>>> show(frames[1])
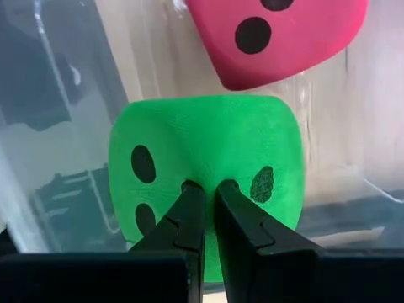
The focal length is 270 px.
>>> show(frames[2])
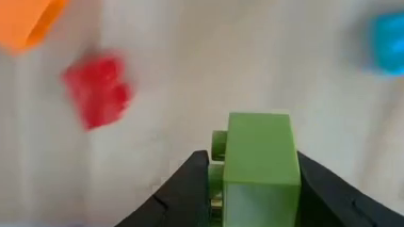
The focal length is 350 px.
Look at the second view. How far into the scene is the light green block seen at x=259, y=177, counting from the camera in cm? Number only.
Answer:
8.6
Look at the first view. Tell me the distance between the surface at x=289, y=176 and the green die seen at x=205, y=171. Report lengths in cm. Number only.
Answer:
4.9
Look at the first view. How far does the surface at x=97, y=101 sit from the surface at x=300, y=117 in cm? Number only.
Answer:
17.4
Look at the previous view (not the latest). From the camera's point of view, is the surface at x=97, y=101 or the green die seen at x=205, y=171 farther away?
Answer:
surface at x=97, y=101
